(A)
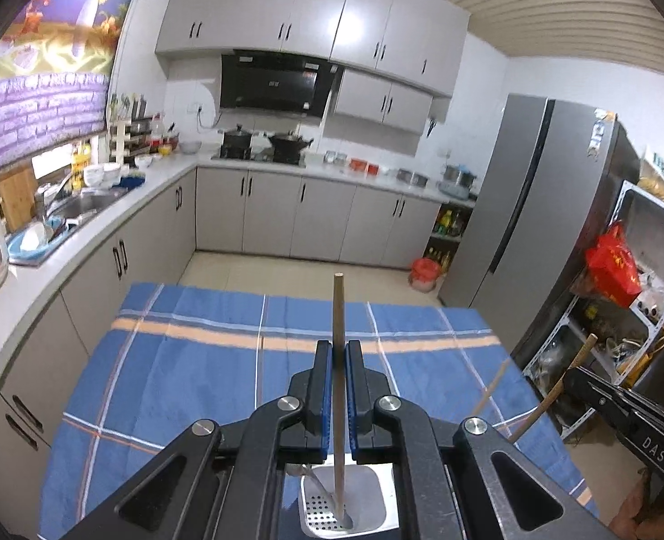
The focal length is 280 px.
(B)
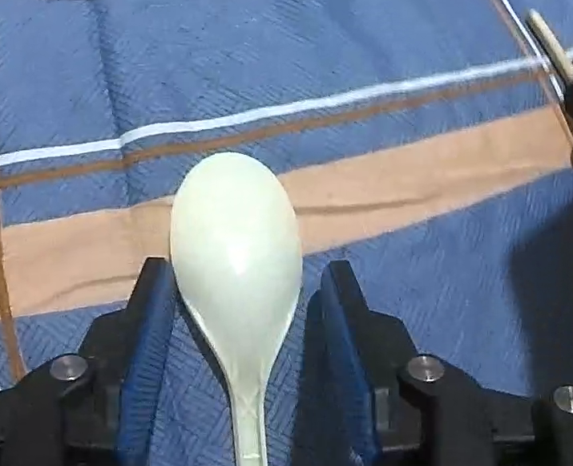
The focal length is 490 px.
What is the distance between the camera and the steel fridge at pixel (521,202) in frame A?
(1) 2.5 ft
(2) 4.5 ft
2
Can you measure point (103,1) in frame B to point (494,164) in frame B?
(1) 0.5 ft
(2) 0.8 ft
1
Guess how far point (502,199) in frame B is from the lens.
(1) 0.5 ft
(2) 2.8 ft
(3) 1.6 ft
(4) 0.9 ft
1
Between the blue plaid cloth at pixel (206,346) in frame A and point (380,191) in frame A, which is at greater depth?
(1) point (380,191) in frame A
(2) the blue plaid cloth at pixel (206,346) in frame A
1
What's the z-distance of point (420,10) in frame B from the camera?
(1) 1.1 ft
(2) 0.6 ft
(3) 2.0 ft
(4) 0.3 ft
2
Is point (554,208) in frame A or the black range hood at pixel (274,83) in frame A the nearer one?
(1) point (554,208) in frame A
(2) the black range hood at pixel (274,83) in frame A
1
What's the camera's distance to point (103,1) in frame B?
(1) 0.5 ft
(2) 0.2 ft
1
